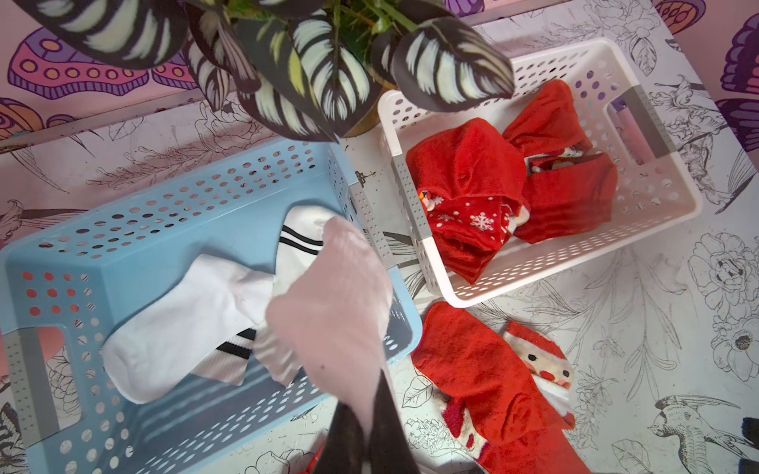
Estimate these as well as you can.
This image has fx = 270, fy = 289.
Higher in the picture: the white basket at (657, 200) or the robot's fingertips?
the white basket at (657, 200)
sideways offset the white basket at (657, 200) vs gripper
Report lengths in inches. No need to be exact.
13 to the right
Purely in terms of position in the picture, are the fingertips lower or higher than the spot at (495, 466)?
higher
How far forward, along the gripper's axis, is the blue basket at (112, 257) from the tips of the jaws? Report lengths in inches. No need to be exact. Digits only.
7
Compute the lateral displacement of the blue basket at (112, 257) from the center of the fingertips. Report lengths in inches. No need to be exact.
11 to the left
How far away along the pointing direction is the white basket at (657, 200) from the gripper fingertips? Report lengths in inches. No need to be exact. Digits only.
9
